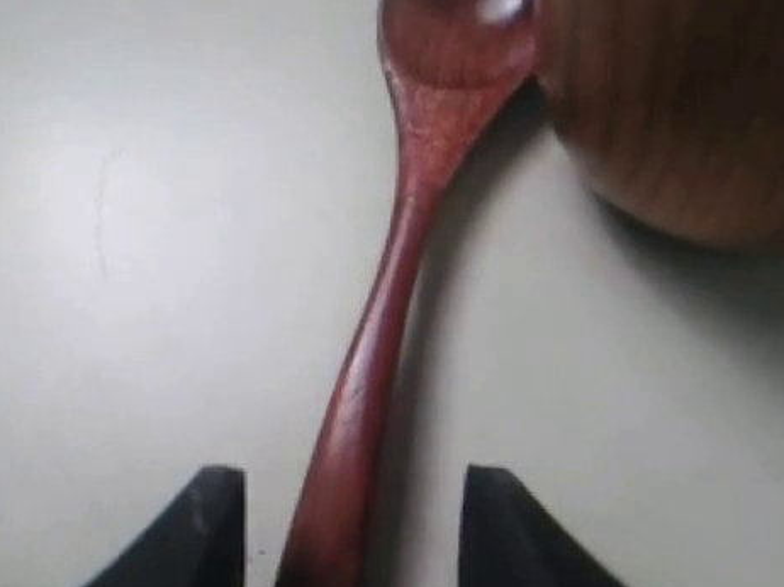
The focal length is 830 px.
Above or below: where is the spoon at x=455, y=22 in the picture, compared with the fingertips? above
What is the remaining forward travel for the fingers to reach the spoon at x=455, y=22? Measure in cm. 8.5 centimetres
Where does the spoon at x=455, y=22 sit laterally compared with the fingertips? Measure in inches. right 0.9 inches
